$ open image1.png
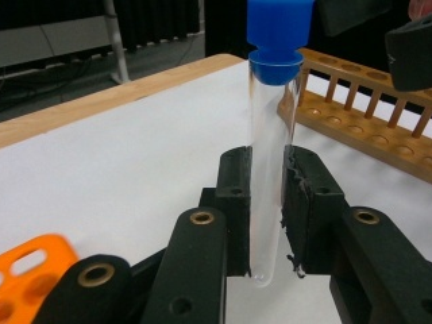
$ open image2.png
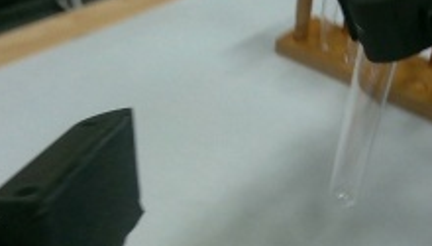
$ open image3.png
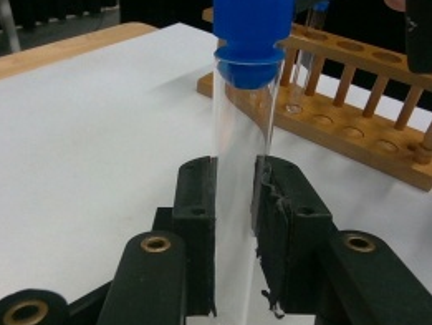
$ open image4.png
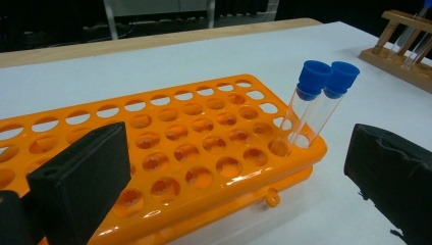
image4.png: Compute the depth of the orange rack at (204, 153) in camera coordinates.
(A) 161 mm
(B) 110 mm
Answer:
A
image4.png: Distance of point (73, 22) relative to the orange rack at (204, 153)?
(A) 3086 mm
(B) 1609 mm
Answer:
B
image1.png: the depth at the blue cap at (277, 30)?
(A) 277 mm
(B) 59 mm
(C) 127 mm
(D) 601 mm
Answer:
B
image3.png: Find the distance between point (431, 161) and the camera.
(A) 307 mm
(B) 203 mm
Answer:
A
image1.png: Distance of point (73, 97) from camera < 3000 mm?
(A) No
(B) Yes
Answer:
B
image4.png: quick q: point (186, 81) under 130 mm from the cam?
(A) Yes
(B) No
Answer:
B
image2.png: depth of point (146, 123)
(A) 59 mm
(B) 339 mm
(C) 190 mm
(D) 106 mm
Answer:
B
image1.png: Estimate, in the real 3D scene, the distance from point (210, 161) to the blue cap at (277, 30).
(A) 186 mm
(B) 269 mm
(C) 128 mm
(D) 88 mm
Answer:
B
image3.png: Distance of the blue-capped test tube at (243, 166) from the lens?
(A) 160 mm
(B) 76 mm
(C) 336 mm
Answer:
B
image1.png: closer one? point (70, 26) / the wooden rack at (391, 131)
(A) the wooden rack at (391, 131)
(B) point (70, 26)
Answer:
A
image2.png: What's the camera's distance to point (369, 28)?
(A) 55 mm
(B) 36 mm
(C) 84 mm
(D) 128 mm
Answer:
D
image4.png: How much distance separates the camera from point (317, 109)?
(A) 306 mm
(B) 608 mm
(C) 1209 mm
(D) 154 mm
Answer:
D
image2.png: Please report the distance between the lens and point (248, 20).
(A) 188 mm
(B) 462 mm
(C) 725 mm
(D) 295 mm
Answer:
B
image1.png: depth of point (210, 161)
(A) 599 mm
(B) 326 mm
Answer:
B
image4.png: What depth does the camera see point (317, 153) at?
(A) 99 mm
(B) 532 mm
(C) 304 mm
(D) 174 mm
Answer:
D
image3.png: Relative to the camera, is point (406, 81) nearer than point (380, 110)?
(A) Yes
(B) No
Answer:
A
